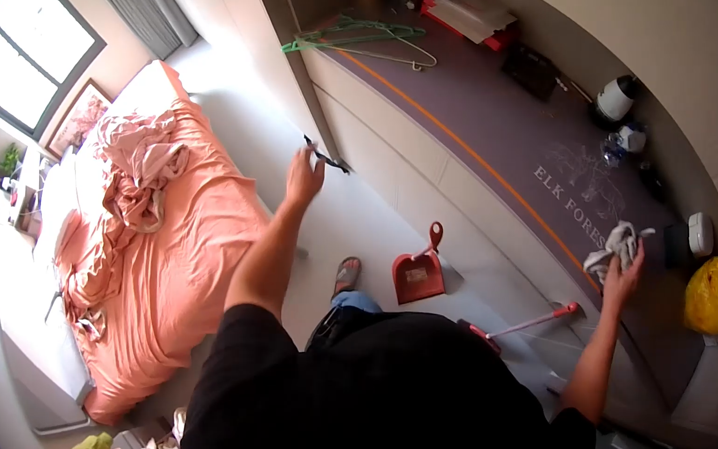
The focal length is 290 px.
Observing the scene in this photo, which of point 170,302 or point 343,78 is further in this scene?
point 170,302

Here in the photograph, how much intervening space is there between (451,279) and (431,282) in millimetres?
103

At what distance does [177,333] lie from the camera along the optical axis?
988 mm

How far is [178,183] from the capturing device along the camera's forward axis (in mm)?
1125

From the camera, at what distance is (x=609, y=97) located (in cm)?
43.9

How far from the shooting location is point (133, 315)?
1.02 metres

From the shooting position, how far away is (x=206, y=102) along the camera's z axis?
5.917 ft

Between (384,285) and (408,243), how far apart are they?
36.7cm

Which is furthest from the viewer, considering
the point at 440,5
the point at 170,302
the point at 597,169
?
the point at 170,302

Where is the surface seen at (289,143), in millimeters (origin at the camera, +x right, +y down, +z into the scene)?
(-435, -501, 1698)

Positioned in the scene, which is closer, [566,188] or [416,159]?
[566,188]

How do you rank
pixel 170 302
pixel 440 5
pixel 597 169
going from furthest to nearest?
pixel 170 302 > pixel 440 5 > pixel 597 169

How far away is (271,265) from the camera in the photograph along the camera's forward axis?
0.45 meters

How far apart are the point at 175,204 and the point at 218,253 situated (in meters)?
0.35

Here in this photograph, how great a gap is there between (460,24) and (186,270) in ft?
4.29

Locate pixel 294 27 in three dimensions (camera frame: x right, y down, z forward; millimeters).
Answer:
(-189, -552, 653)

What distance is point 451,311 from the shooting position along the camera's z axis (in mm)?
1341

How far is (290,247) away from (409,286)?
38.53 inches

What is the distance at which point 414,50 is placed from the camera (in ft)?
2.02

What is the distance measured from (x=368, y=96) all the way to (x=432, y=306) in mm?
1067

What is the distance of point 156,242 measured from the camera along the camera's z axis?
108.6 cm

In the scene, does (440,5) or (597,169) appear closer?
(597,169)

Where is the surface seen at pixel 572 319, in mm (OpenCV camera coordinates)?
(555, 257, 568)
